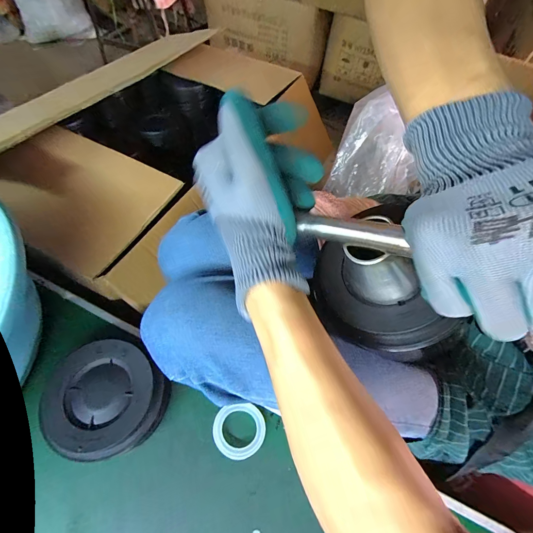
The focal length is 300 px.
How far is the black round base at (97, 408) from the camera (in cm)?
32.6
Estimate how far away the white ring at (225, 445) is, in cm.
33.4
